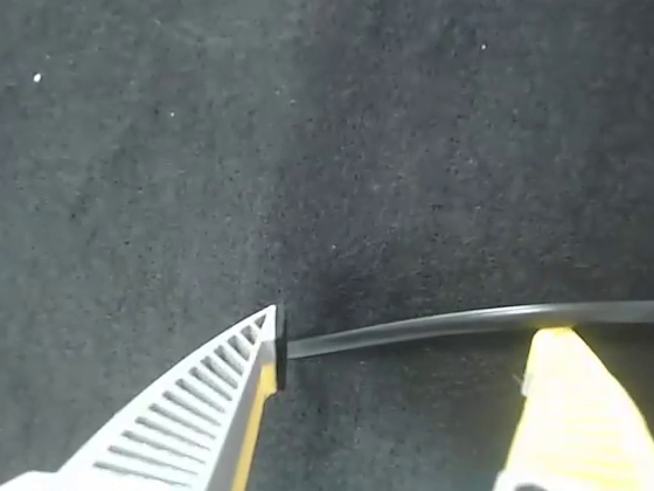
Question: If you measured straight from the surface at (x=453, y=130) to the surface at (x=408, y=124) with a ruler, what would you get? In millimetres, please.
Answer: It's about 11 millimetres.

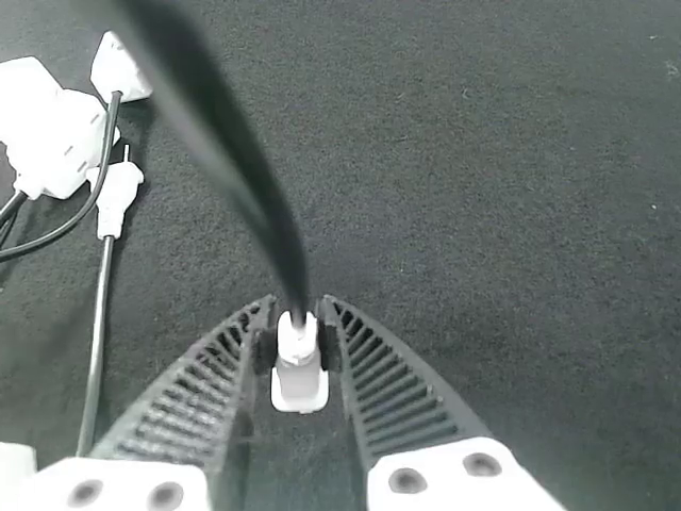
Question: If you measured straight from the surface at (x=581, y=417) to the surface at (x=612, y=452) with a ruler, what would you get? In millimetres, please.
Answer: It's about 13 millimetres.

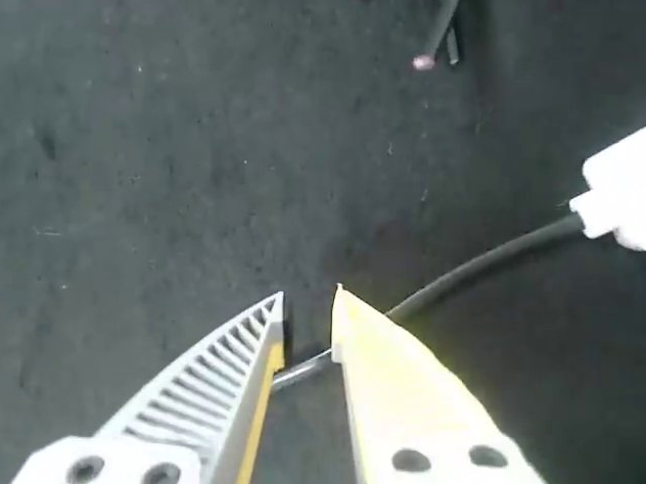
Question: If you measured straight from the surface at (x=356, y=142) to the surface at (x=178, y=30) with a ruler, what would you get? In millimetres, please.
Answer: It's about 70 millimetres.

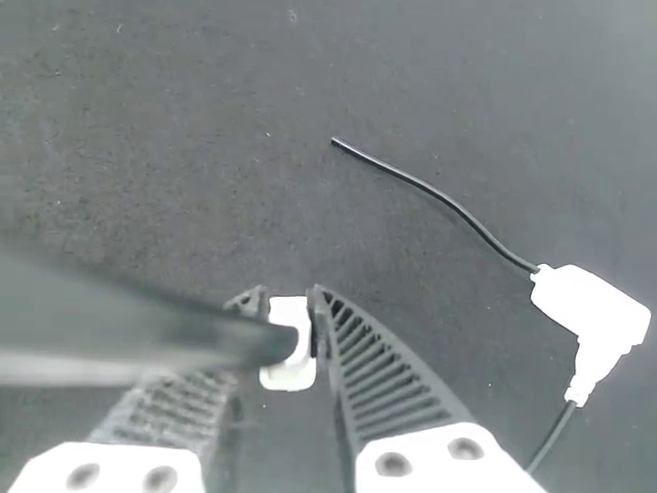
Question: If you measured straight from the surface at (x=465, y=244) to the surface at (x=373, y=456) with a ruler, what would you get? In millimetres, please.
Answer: It's about 184 millimetres.

